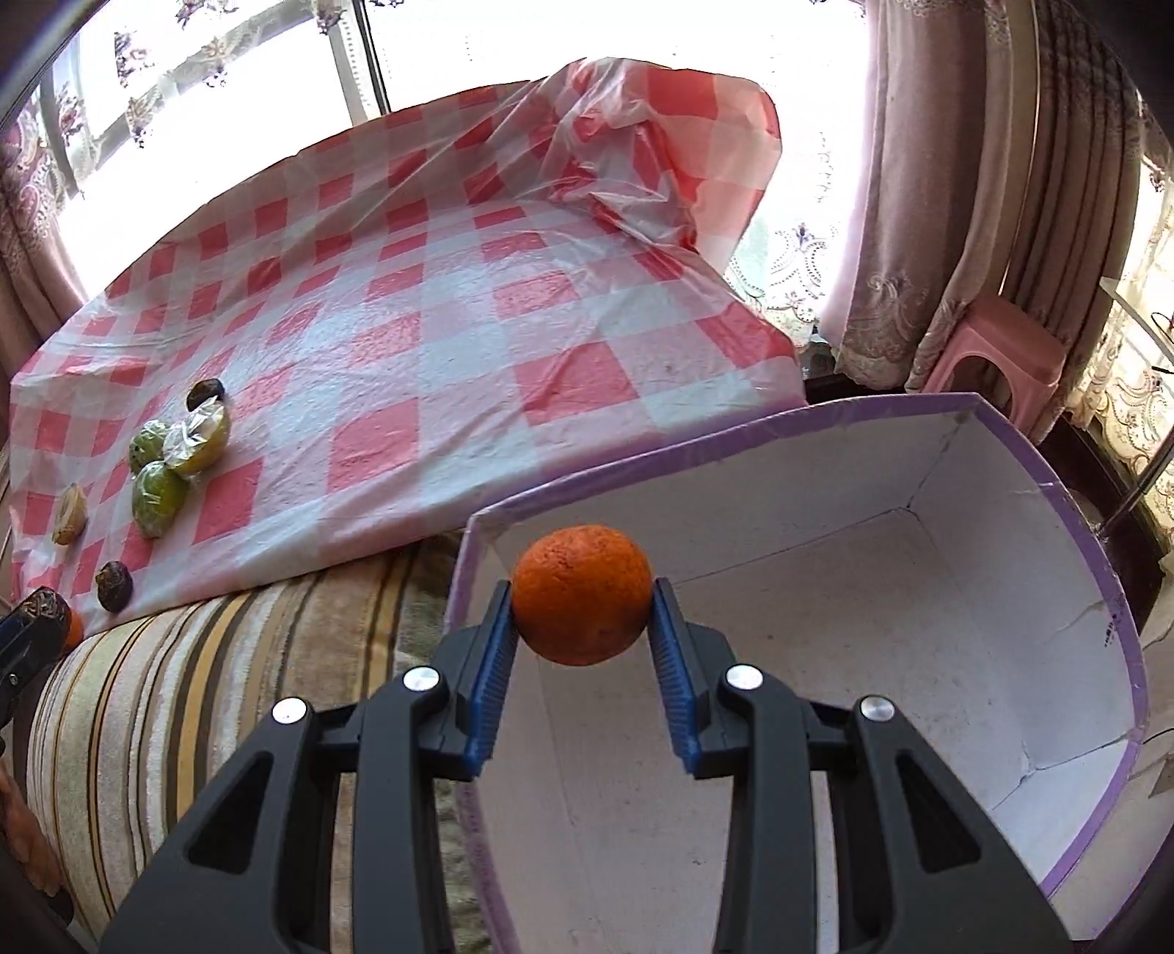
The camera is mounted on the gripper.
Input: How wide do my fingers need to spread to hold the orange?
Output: 0.036m
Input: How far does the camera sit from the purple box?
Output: 0.218m
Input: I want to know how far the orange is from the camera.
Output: 0.103m
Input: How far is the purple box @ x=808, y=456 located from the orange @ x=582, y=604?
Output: 0.171m
